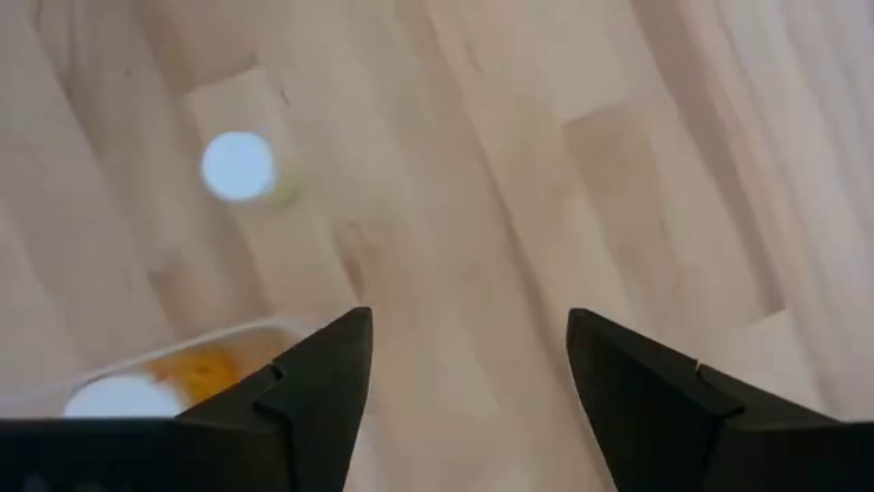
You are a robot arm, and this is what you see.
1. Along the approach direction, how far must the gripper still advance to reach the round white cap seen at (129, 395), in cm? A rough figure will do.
Estimated 3 centimetres.
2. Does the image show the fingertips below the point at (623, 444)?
No.
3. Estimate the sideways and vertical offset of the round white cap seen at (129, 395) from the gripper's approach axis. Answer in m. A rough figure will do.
In the gripper frame, pointing the fingers straight at the round white cap seen at (129, 395) calls for a shift of 0.12 metres to the left and 0.05 metres down.
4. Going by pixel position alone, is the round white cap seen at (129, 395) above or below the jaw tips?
The round white cap seen at (129, 395) appears below the jaw tips in the photo.
